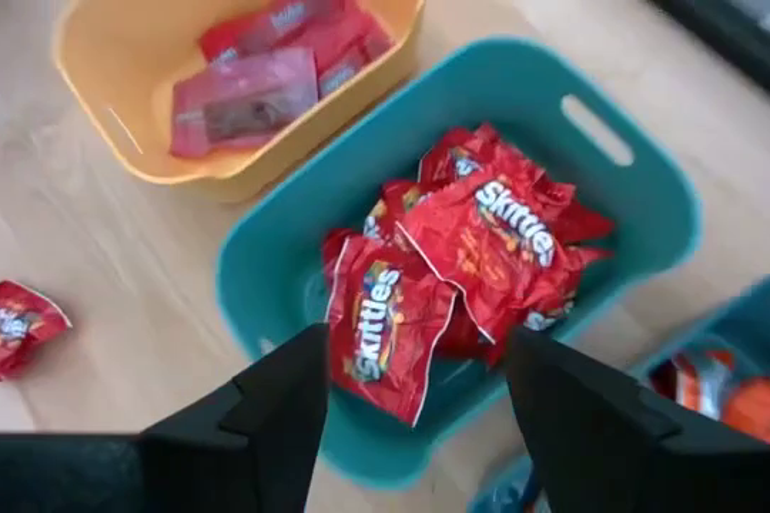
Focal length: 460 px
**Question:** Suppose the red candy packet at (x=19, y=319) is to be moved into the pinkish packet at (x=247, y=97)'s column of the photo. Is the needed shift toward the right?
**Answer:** yes

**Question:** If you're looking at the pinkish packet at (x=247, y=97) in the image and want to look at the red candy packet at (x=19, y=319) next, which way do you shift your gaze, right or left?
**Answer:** left

